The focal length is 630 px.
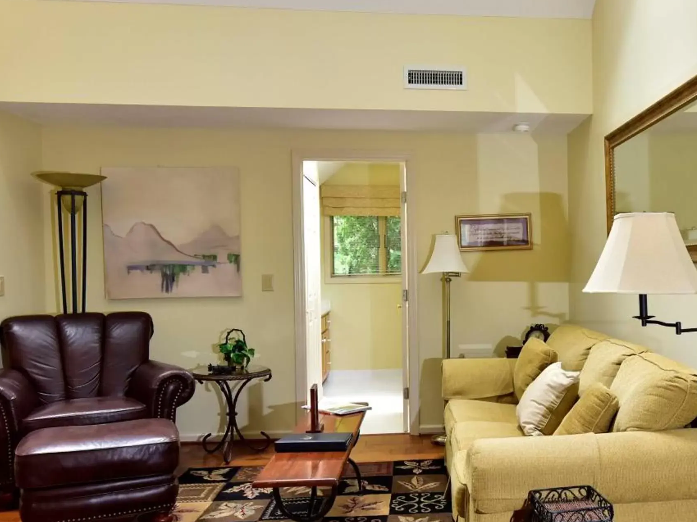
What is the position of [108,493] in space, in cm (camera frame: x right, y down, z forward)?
(-108, 108, 303)

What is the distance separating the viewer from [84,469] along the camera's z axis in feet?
9.78

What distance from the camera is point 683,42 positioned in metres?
2.63

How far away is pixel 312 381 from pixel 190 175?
6.00ft

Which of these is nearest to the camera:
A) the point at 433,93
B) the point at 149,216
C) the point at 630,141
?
the point at 630,141

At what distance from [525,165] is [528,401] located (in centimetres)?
237

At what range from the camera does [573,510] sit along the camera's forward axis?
5.87 feet

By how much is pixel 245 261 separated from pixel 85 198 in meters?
1.17

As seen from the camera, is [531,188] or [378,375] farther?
[378,375]

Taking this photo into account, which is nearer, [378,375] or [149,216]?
[149,216]

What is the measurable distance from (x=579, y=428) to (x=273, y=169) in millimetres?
3240

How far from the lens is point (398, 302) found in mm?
7145

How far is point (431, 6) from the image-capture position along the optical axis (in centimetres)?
405

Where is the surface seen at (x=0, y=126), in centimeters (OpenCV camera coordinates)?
(-218, -85, 444)

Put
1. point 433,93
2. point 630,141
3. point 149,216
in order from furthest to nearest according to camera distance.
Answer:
point 149,216 > point 433,93 > point 630,141

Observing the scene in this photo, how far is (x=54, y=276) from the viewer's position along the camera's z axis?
16.2 ft

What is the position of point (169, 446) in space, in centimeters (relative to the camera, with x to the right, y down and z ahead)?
(-83, 89, 309)

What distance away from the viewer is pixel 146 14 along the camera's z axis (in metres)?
4.16

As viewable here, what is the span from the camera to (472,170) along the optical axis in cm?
470

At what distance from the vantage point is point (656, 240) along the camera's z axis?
6.26 feet

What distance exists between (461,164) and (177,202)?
211 centimetres

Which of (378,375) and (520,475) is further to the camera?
(378,375)

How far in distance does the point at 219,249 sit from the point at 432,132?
180cm
